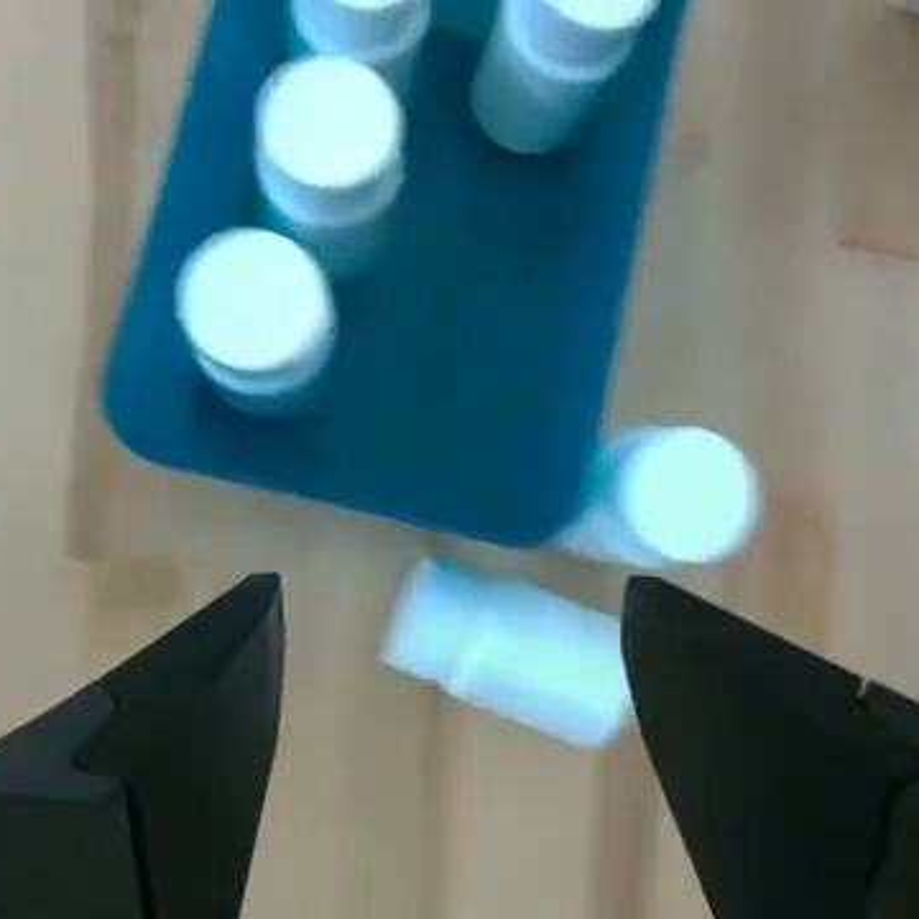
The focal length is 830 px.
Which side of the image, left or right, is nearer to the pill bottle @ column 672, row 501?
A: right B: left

A

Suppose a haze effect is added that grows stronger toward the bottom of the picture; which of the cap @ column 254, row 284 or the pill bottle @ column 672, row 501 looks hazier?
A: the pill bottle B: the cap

A

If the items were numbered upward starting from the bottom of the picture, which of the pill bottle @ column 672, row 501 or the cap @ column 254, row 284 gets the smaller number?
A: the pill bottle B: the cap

A

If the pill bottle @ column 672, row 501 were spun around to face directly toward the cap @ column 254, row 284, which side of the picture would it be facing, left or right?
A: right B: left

B

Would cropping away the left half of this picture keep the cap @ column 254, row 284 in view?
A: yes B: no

B

